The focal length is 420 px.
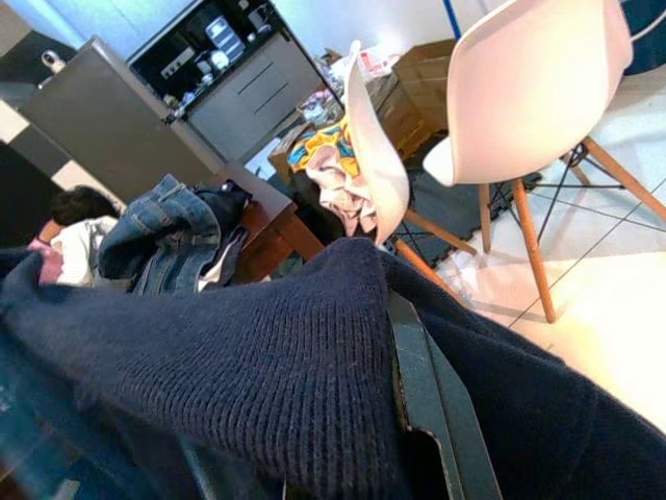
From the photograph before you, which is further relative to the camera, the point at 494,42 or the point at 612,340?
the point at 612,340

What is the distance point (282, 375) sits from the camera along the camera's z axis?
6.9 cm

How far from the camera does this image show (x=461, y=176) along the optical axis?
879mm

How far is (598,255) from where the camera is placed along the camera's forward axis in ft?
3.547

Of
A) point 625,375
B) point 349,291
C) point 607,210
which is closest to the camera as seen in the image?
point 349,291

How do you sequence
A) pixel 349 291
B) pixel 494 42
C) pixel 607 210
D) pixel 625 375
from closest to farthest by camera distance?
1. pixel 349 291
2. pixel 494 42
3. pixel 625 375
4. pixel 607 210

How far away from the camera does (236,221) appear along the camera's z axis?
2.680ft

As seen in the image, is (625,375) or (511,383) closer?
(511,383)

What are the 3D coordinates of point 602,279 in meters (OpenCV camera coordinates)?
(0.665, 0.087, 1.029)

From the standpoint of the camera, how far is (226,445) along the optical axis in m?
0.064

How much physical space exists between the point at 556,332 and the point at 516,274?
226 millimetres

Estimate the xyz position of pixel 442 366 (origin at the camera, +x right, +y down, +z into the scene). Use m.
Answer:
(0.019, 0.021, 0.073)

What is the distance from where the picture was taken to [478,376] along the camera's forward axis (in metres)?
0.103

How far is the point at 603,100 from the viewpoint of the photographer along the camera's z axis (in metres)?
0.803

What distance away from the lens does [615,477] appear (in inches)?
3.55

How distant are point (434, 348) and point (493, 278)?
124.4cm

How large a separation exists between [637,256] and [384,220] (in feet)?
2.091

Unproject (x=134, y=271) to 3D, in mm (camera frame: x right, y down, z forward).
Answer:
(-347, 48, 737)

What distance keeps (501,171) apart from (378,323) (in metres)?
0.866

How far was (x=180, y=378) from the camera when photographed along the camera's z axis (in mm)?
78

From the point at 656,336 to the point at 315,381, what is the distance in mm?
1057

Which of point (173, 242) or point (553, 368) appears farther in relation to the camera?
point (173, 242)

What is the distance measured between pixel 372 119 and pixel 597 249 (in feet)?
2.273
